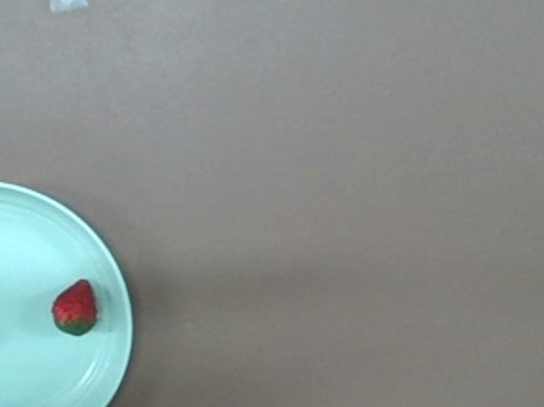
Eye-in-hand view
The point at (453, 79) from the lone berry at (74, 306), distance in centimeters? Roughly is fine.
=> Just about 30 cm.
How far is the point at (19, 327) from me, looking through this camera in centimeters? Roughly is fine.
=> Around 49 cm.
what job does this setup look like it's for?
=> It looks like a pick-and-place task with a strawberry and a plate.
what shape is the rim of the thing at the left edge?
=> round, curved rim
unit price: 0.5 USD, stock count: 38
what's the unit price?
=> The unit price is 0.5 USD.
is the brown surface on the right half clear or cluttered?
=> It's clear, with nothing sitting on it.
